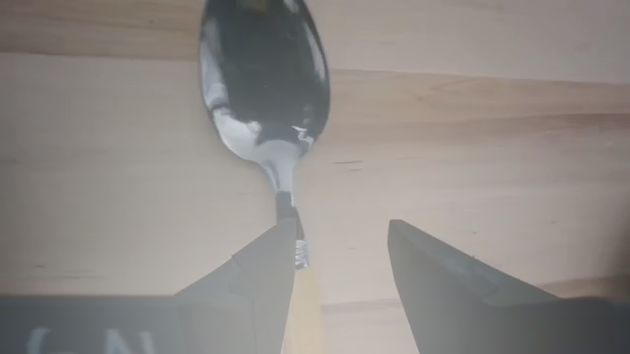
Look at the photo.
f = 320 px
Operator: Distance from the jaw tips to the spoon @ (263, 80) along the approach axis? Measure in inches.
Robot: about 0.8 inches
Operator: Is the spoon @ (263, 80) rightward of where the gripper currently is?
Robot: nope
